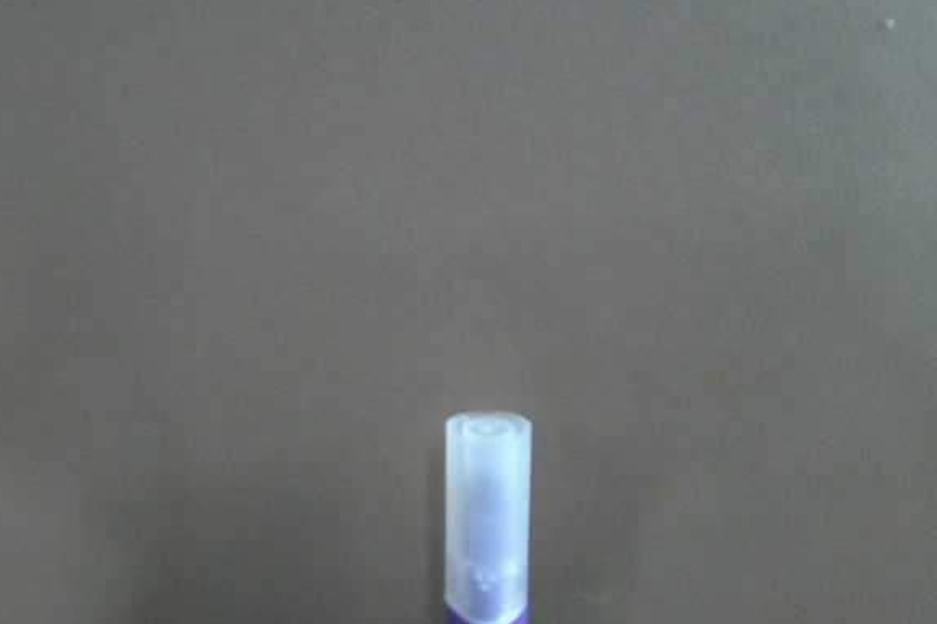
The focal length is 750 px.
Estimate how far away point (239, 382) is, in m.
0.154
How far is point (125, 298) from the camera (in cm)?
15.2
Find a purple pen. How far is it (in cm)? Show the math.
Position in the image: (487, 442)
Edges: (445, 541), (526, 541)
Span in the image = 526 - 445 = 81 px
True span ~ 1.5 cm
Distance from the camera = focal length * true span / span in the image = 750 * 1.5 / 81 = 13.9 cm
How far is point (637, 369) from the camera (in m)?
0.152
